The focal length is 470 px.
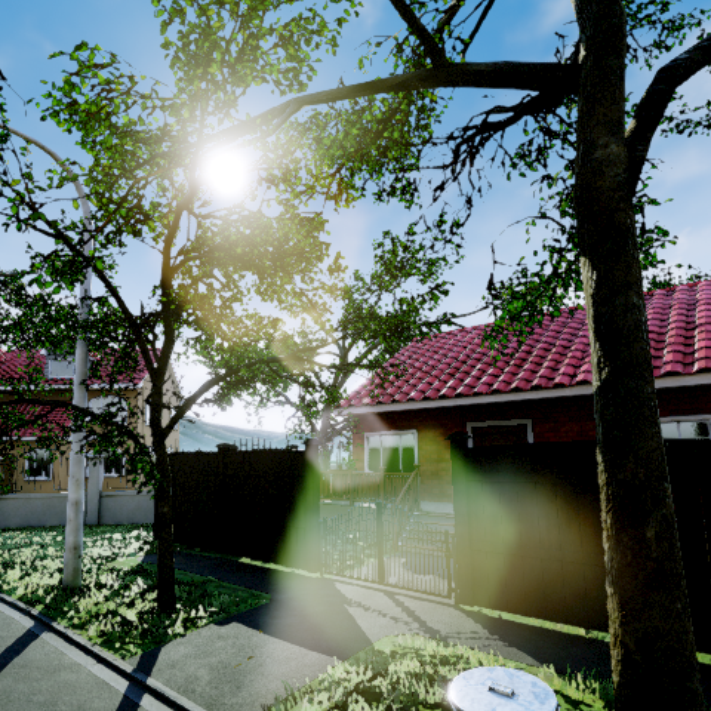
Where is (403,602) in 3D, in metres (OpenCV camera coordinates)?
(0.75, 3.98, 7.42)

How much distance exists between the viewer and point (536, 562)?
6.58 meters

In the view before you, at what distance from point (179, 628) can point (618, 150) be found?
780 cm

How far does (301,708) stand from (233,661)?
4.52 feet

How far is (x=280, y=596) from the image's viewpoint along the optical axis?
7724mm

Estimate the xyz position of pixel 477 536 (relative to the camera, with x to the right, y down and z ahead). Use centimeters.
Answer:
(182, 277, 713)

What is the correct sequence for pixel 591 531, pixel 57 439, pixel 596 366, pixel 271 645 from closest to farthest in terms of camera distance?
1. pixel 596 366
2. pixel 57 439
3. pixel 271 645
4. pixel 591 531

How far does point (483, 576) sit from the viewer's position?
6.98 metres

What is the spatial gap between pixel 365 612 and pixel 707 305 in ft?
38.2

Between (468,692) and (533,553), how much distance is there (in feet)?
13.0

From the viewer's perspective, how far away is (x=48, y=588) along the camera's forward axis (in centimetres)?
816

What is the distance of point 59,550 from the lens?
11950 mm

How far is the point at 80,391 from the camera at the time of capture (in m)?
8.83

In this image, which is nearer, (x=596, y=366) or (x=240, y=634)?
(x=596, y=366)

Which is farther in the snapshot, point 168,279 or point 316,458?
point 316,458

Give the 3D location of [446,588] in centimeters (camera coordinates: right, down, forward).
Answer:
(154, 404, 801)

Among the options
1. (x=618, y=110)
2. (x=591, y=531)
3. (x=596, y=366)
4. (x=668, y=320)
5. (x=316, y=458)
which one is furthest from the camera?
(x=668, y=320)

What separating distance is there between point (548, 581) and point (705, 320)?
8725mm

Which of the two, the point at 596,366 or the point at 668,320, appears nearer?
the point at 596,366

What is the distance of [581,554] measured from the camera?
6.26 meters

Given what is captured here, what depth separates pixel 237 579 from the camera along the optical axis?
28.7 feet

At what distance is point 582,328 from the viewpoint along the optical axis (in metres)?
14.4

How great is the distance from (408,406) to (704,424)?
6.79 meters
